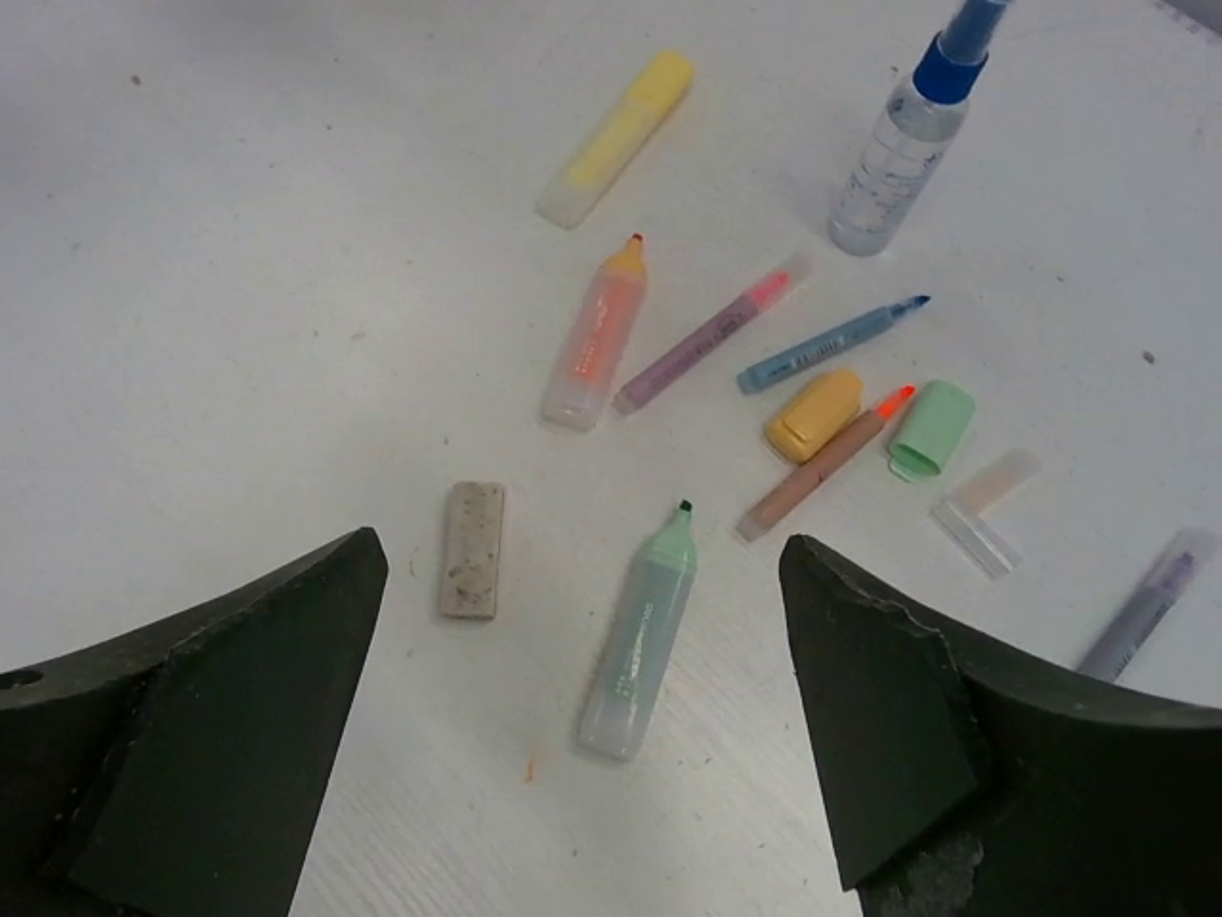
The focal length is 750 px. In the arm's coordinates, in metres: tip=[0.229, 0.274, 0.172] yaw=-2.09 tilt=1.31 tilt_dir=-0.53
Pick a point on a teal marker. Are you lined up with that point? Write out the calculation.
Teal marker: pixel (613, 726)
Where the gripper would land if it went straight down: (574, 674)
Error right in the picture ≈ 0.015 m
Error up in the picture ≈ -0.020 m
Picture right, in the arm's axes = (cos(yaw), sin(yaw)) = (cos(-2.09), sin(-2.09)) = (-0.496, -0.868)
Picture up, in the arm's axes = (-sin(yaw), cos(yaw)) = (0.868, -0.496)
Move = error right · picture right + error up · picture up = 0.015 · (-0.496, -0.868) + (-0.020) · (0.868, -0.496) = (-0.025, -0.003) m
New position = tip + move = (0.229, 0.274) + (-0.025, -0.003) = (0.204, 0.271) m
Length of the move = √((-0.025)² + (-0.003)²) = 0.025 m
Lined up (within 0.02 m)? 0.025 ≥ 0.02, so no
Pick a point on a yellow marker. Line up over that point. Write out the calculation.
Yellow marker: pixel (663, 81)
Where the gripper would land if it went straight down: (574, 674)
Error right in the picture ≈ 0.036 m
Error up in the picture ≈ 0.294 m
Picture right, in the arm's axes = (cos(yaw), sin(yaw)) = (cos(-2.09), sin(-2.09)) = (-0.496, -0.868)
Picture up, in the arm's axes = (-sin(yaw), cos(yaw)) = (0.868, -0.496)
Move = error right · picture right + error up · picture up = 0.036 · (-0.496, -0.868) + 0.294 · (0.868, -0.496) = (0.237, -0.177) m
New position = tip + move = (0.229, 0.274) + (0.237, -0.177) = (0.466, 0.097) m
Length of the move = √(0.237² + (-0.177)²) = 0.296 m
Lined up to begin with (within 0.02 m)? 0.296 ≥ 0.02, so no
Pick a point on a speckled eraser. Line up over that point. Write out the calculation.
Speckled eraser: pixel (478, 505)
Where the gripper would land if it went straight down: (574, 674)
Error right in the picture ≈ -0.041 m
Error up in the picture ≈ 0.064 m
Picture right, in the arm's axes = (cos(yaw), sin(yaw)) = (cos(-2.09), sin(-2.09)) = (-0.496, -0.868)
Picture up, in the arm's axes = (-sin(yaw), cos(yaw)) = (0.868, -0.496)
Move = error right · picture right + error up · picture up = -0.041 · (-0.496, -0.868) + 0.064 · (0.868, -0.496) = (0.076, 0.004) m
New position = tip + move = (0.229, 0.274) + (0.076, 0.004) = (0.305, 0.278) m
Length of the move = √(0.076² + 0.004²) = 0.076 m
Lined up to begin with (within 0.02 m)? 0.076 ≥ 0.02, so no
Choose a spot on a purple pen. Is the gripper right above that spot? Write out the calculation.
Purple pen: pixel (778, 281)
Where the gripper would land if it went straight down: (574, 674)
Error right in the picture ≈ 0.091 m
Error up in the picture ≈ 0.182 m
Picture right, in the arm's axes = (cos(yaw), sin(yaw)) = (cos(-2.09), sin(-2.09)) = (-0.496, -0.868)
Picture up, in the arm's axes = (-sin(yaw), cos(yaw)) = (0.868, -0.496)
Move = error right · picture right + error up · picture up = 0.091 · (-0.496, -0.868) + 0.182 · (0.868, -0.496) = (0.113, -0.169) m
New position = tip + move = (0.229, 0.274) + (0.113, -0.169) = (0.342, 0.105) m
Length of the move = √(0.113² + (-0.169)²) = 0.203 m
Lined up (within 0.02 m)? 0.203 ≥ 0.02, so no
